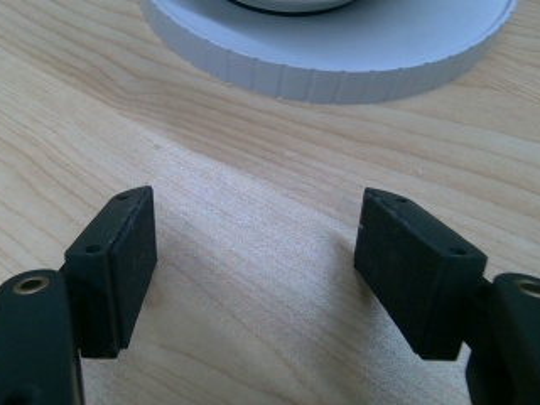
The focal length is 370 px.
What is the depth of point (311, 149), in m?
0.13
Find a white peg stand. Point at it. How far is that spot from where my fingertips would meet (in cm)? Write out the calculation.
Where the fingertips would meet: pixel (256, 223), depth ≈ 11.2 cm
White peg stand: pixel (375, 51), depth ≈ 13.0 cm
Ahead = object depth - fingertip depth = 13.0 - 11.2 = 1.8 cm
Right of the fingertips ≈ 4.4 cm
Down from the fingertips ≈ -6.0 cm
Total distance = √(ahead² + right² + down²) = √(1.8² + 4.4² + (-6.0)²) = 7.7 cm
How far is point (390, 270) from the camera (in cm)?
7.9
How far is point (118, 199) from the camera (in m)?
0.09
